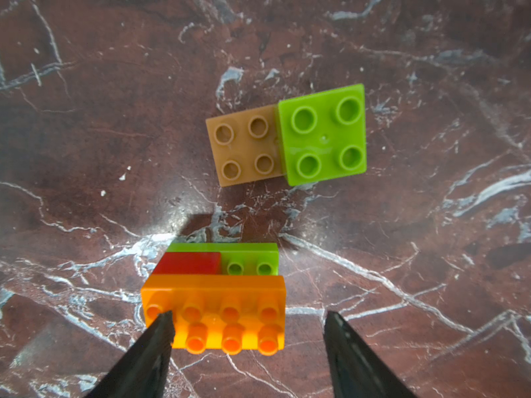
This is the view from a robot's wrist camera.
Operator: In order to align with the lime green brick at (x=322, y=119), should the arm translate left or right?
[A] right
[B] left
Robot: A
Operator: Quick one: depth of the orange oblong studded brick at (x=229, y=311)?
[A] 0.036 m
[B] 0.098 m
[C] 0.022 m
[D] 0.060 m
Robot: B
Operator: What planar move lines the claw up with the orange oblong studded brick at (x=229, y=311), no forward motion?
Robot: left by 0.008 m, up by 0.001 m
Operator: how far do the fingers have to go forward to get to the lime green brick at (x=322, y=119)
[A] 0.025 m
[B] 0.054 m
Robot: A
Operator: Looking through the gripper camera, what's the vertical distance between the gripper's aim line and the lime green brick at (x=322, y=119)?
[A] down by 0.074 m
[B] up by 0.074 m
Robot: B
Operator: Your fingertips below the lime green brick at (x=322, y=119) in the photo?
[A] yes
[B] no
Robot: A
